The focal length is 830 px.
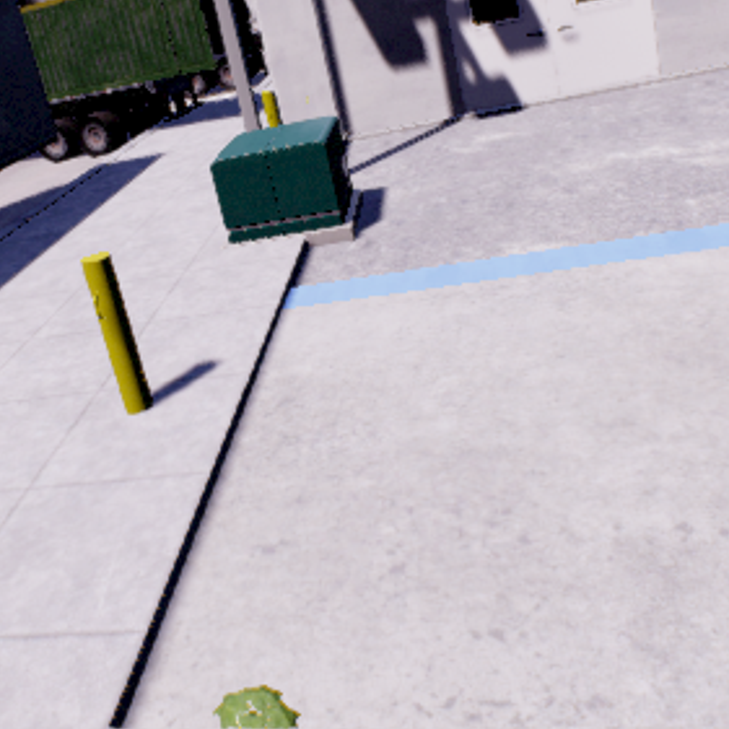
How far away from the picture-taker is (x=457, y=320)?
6.71 m

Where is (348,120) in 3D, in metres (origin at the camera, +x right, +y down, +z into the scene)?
(-0.27, -4.17, 13.64)

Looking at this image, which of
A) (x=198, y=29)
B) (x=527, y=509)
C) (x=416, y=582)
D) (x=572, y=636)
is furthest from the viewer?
(x=198, y=29)

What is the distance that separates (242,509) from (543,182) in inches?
238

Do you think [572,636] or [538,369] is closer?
[572,636]

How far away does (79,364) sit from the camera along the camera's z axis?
7036 mm

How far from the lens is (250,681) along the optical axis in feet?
12.9

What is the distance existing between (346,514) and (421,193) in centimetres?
609

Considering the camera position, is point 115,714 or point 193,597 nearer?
point 115,714

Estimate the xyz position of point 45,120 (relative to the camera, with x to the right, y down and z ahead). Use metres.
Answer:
(-5.51, -4.19, 13.22)

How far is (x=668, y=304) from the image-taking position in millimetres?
6322

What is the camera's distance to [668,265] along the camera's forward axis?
6.90 meters

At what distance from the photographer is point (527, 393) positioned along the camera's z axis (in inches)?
221

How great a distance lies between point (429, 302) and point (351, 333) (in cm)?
75

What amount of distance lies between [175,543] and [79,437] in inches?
64.5

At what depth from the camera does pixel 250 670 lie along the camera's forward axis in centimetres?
398

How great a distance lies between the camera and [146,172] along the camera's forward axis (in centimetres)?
1408

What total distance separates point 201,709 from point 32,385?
386cm

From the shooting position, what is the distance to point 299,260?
28.0 feet

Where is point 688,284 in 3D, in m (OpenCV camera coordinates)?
(2.35, -0.67, 6.55)

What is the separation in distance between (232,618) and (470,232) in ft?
17.4

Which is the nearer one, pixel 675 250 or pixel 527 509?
pixel 527 509

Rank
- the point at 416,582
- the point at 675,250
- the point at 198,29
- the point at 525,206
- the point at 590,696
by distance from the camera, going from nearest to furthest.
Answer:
1. the point at 590,696
2. the point at 416,582
3. the point at 675,250
4. the point at 525,206
5. the point at 198,29
